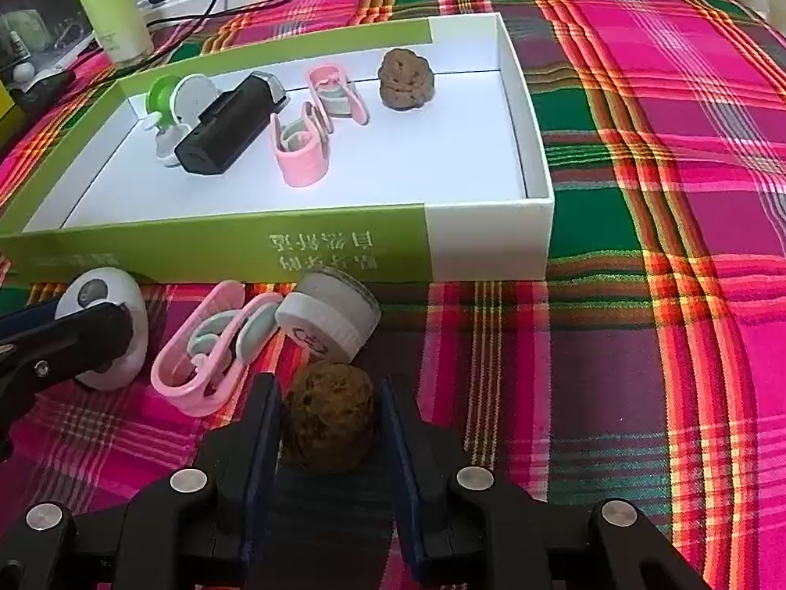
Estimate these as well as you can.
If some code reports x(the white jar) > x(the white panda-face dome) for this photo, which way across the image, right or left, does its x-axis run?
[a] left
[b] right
[b]
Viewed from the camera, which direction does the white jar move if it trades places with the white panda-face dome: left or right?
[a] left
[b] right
[a]
